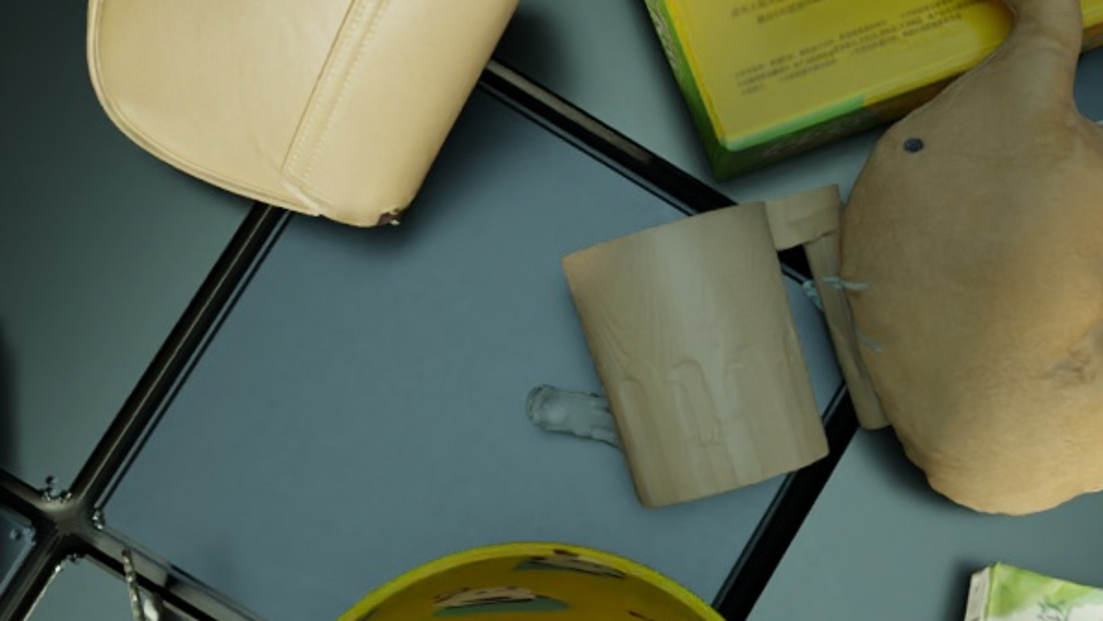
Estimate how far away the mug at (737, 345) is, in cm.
67.8
